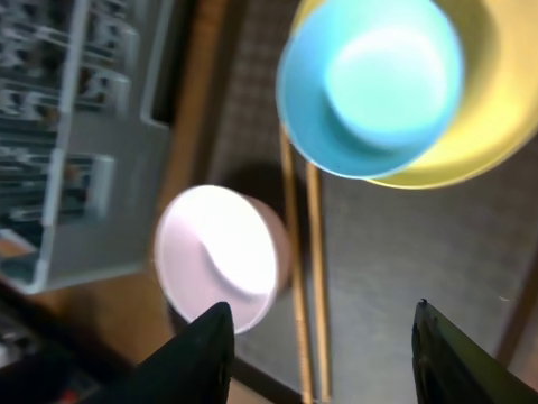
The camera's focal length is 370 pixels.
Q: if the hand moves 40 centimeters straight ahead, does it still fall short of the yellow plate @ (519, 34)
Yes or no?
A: no
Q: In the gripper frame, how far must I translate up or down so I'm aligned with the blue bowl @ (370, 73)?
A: up: 45 millimeters
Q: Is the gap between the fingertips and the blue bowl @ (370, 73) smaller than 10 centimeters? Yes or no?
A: no
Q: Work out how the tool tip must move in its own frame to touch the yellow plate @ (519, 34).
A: right: 128 millimeters, up: 72 millimeters, forward: 183 millimeters
